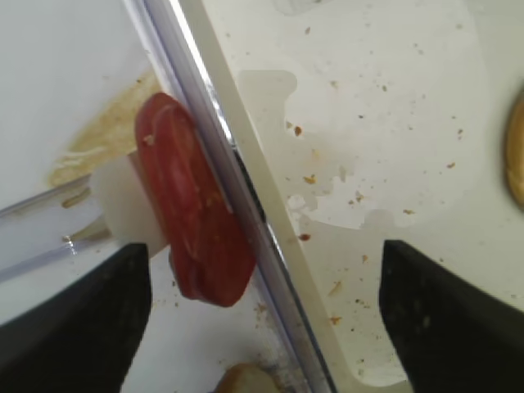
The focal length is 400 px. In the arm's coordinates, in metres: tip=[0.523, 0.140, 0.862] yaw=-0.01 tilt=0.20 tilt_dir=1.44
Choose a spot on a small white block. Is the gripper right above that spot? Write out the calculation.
Small white block: pixel (125, 204)
Where the gripper would land: (259, 210)
Error right in the picture ≈ -0.049 m
Error up in the picture ≈ 0.014 m
Picture right, in the arm's axes = (cos(yaw), sin(yaw)) = (cos(-0.01), sin(-0.01)) = (1.000, -0.010)
Picture up, in the arm's axes = (-sin(yaw), cos(yaw)) = (0.010, 1.000)
Move = error right * picture right + error up * picture up = -0.049 * (1.000, -0.010) + 0.014 * (0.010, 1.000) = (-0.049, 0.014) m
Target = tip + move = (0.523, 0.140) + (-0.049, 0.014) = (0.474, 0.154) m
Length of the move = sqrt((-0.049)^2 + 0.014^2) = 0.051 m
Lined up (within 0.02 m)? 0.051 >= 0.02, so no
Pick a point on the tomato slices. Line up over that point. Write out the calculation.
Tomato slices: pixel (195, 214)
Where the gripper would land: (259, 210)
Error right in the picture ≈ -0.024 m
Error up in the picture ≈ 0.010 m
Picture right, in the arm's axes = (cos(yaw), sin(yaw)) = (cos(-0.01), sin(-0.01)) = (1.000, -0.010)
Picture up, in the arm's axes = (-sin(yaw), cos(yaw)) = (0.010, 1.000)
Move = error right * picture right + error up * picture up = -0.024 * (1.000, -0.010) + 0.010 * (0.010, 1.000) = (-0.024, 0.010) m
Target = tip + move = (0.523, 0.140) + (-0.024, 0.010) = (0.499, 0.150) m
Length of the move = sqrt((-0.024)^2 + 0.010^2) = 0.026 m
Lined up before the move (within 0.02 m)? 0.026 >= 0.02, so no
